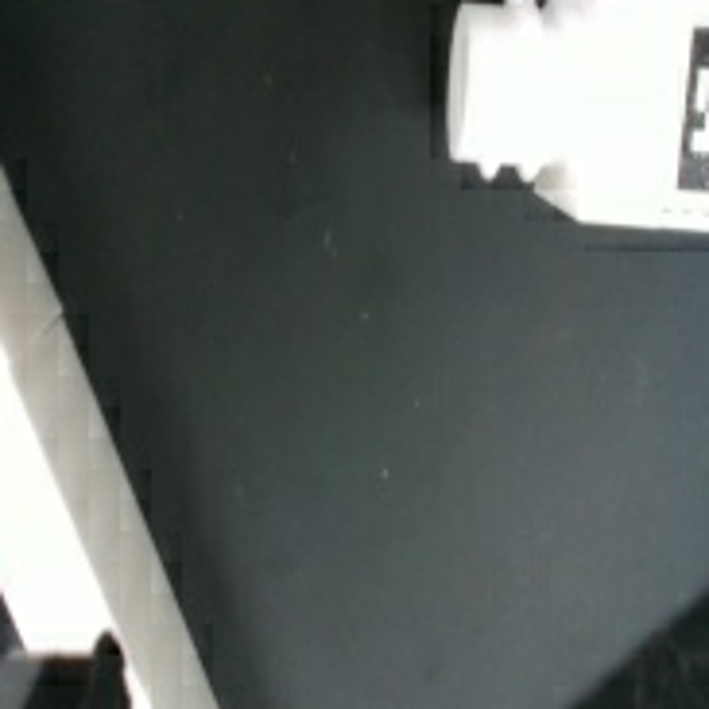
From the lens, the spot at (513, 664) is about 18.5cm away.
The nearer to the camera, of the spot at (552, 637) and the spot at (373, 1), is the spot at (373, 1).
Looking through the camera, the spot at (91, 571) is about 14.7cm away.
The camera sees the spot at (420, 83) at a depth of 15.8cm.
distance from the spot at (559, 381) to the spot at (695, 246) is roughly 4.1cm
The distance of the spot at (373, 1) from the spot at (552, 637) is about 11.6cm.
